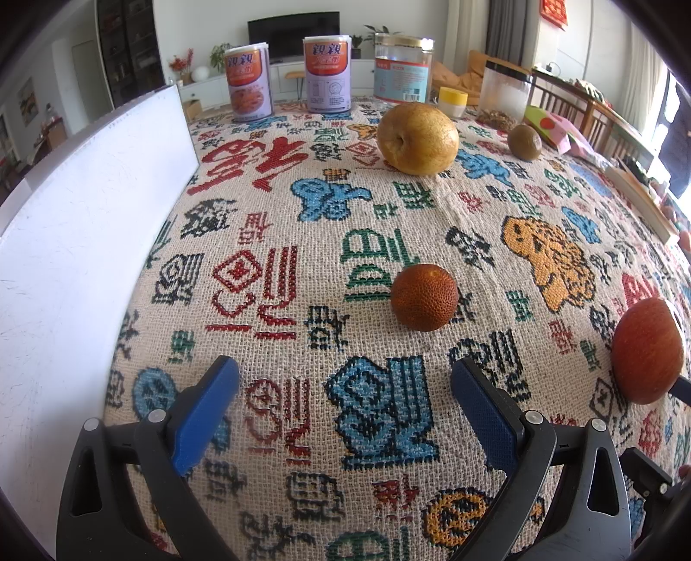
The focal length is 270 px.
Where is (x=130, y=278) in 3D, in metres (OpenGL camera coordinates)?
(-0.139, 0.005, -0.135)

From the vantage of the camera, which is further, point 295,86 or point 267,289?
point 295,86

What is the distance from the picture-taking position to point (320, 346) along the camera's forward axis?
12.0 cm

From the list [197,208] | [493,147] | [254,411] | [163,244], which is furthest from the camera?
[493,147]

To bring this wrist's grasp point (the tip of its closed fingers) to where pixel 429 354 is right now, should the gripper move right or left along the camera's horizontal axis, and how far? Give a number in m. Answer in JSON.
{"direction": "right", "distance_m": 0.041}

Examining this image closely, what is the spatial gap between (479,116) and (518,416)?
1.534 feet

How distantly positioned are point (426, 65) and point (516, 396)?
0.401 meters

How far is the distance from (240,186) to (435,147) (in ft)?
0.524

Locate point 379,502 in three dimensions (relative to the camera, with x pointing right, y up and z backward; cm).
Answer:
(1.5, -8.5, -7.8)

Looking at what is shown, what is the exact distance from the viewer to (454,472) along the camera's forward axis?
0.083 meters

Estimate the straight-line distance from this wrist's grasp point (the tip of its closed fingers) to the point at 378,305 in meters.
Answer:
0.032

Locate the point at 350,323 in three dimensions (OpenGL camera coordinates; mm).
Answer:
(4, -18, -128)

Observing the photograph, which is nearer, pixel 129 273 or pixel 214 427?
pixel 214 427

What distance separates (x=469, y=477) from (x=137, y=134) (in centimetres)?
27.7

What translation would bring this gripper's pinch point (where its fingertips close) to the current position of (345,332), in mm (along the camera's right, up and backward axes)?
(2, 13, 6)

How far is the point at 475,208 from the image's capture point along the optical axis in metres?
0.187

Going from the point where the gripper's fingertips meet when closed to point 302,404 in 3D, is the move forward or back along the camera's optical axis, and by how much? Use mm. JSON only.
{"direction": "back", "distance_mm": 26}

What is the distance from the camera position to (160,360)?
113 millimetres

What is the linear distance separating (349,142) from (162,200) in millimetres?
191

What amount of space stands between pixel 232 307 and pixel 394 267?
0.092 metres

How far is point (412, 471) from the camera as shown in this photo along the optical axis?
0.085m

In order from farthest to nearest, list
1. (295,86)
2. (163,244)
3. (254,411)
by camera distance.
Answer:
1. (295,86)
2. (163,244)
3. (254,411)

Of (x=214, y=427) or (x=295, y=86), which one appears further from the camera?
(x=295, y=86)

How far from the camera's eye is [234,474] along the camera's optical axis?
3.29 inches

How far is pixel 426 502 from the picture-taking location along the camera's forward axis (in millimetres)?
77

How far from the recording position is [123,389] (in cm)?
10.0

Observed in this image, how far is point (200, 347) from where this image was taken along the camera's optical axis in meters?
0.118
